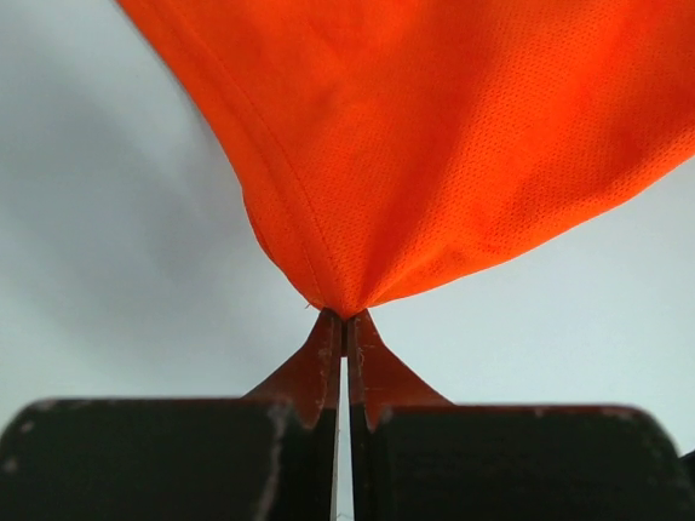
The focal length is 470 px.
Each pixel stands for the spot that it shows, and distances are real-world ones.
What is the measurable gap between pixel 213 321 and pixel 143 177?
71 millimetres

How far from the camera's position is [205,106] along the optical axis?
0.177 m

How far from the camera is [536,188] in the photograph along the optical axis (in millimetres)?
168

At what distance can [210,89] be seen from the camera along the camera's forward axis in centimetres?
17.6

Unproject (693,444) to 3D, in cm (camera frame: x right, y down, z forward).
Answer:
(20.3, 10.8, 27.3)

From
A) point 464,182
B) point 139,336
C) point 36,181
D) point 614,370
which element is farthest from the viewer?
point 614,370

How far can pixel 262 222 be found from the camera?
0.169m

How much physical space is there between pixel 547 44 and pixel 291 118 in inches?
3.60

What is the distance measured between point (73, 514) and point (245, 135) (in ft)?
0.524

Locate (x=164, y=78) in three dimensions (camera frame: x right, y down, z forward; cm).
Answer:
(-6.9, -6.9, 17.8)

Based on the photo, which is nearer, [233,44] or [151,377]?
[233,44]

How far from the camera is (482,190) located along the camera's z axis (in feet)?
0.523

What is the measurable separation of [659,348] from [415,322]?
0.132 meters

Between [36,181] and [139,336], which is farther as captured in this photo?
[139,336]

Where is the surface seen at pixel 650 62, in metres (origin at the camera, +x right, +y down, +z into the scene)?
(0.109, -0.071, 0.168)

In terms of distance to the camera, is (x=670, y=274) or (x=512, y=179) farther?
(x=670, y=274)

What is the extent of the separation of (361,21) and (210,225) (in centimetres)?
10.1

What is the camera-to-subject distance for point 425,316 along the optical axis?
8.91 inches

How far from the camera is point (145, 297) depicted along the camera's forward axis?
21.2cm

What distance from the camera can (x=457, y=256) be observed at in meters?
0.163

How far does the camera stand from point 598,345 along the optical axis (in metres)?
0.241

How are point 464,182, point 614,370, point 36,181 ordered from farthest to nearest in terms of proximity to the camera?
1. point 614,370
2. point 36,181
3. point 464,182

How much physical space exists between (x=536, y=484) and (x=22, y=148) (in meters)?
0.215
